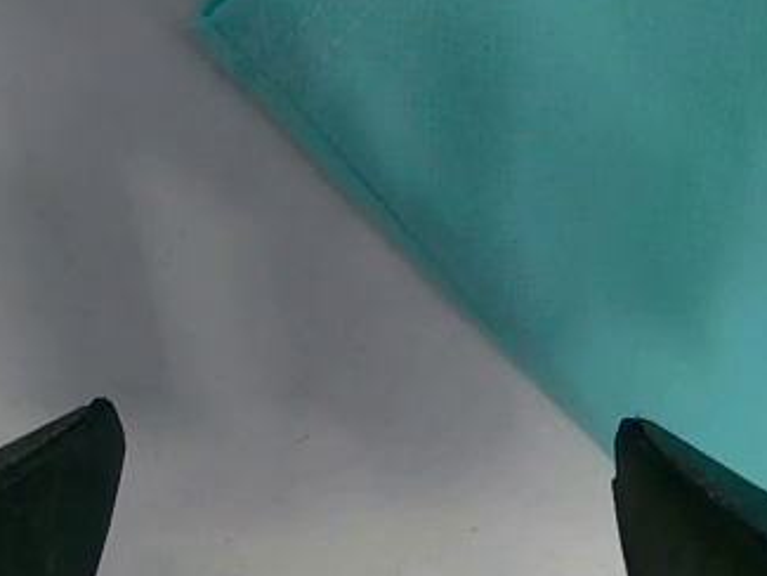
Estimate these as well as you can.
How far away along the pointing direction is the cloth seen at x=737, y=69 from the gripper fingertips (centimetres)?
6.1 cm

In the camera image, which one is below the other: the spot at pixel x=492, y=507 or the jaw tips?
the spot at pixel x=492, y=507

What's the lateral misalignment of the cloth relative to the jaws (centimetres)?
6.6 cm to the right

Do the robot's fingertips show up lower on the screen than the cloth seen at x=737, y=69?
yes

